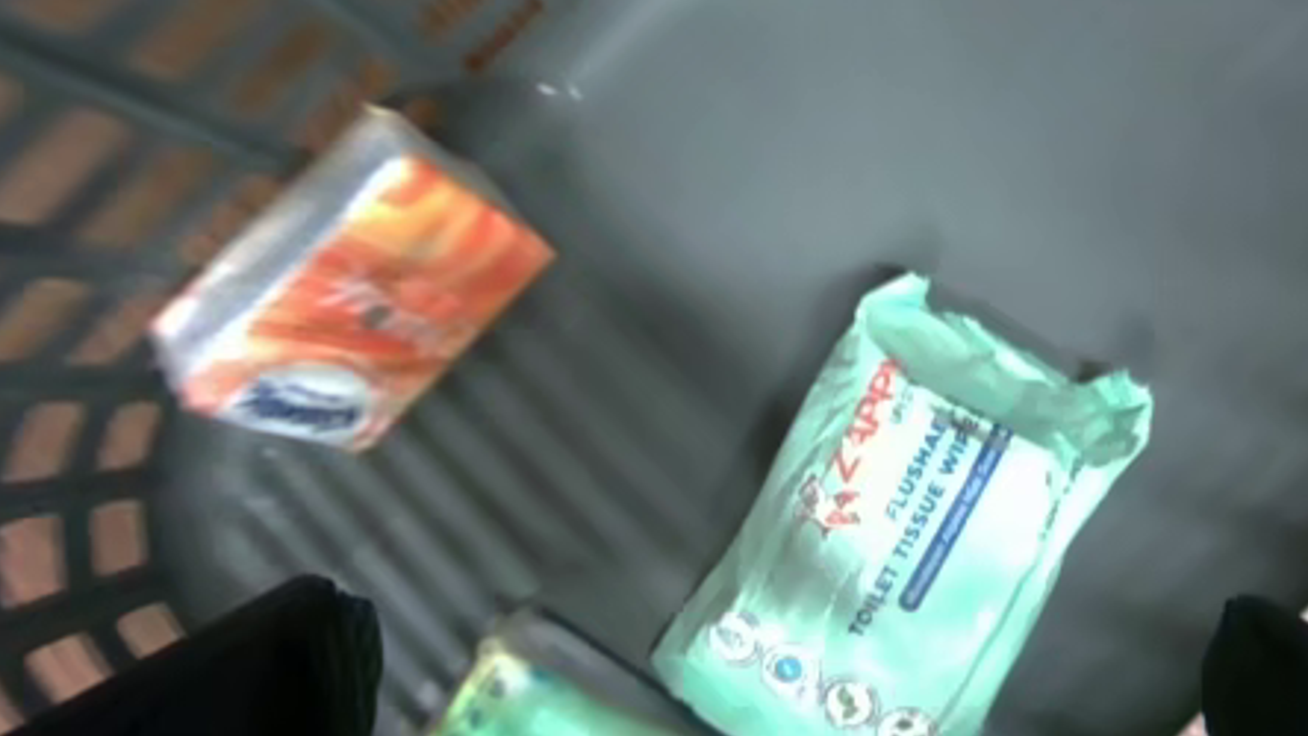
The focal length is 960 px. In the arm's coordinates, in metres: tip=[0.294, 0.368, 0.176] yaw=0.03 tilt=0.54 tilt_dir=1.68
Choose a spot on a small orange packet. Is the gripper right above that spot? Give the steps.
Small orange packet: pixel (337, 307)
Spot straight below the gripper: (804, 489)
Gap right in the image ≈ -0.103 m
Gap up in the image ≈ 0.040 m
Image right, in the arm's axes = (cos(yaw), sin(yaw)) = (cos(0.03), sin(0.03)) = (1.000, 0.030)
Image up, in the arm's axes = (-sin(yaw), cos(yaw)) = (-0.030, 1.000)
Move = gap right × image right + gap up × image up = -0.103 × (1.000, 0.030) + 0.040 × (-0.030, 1.000) = (-0.104, 0.037) m
New position = tip + move = (0.294, 0.368) + (-0.104, 0.037) = (0.190, 0.405) m
Distance to move = √((-0.104)² + 0.037²) = 0.110 m
Lined up (within 0.02 m)? 0.110 ≥ 0.02, so no
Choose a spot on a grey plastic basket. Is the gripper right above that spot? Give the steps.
Grey plastic basket: pixel (1076, 33)
Spot straight below the gripper: (804, 489)
Gap right in the image ≈ 0.071 m
Gap up in the image ≈ 0.117 m
Image right, in the arm's axes = (cos(yaw), sin(yaw)) = (cos(0.03), sin(0.03)) = (1.000, 0.030)
Image up, in the arm's axes = (-sin(yaw), cos(yaw)) = (-0.030, 1.000)
Move = gap right × image right + gap up × image up = 0.071 × (1.000, 0.030) + 0.117 × (-0.030, 1.000) = (0.067, 0.119) m
New position = tip + move = (0.294, 0.368) + (0.067, 0.119) = (0.361, 0.487) m
Distance to move = √(0.067² + 0.119²) = 0.137 m
Lined up (within 0.02 m)? 0.137 ≥ 0.02, so no
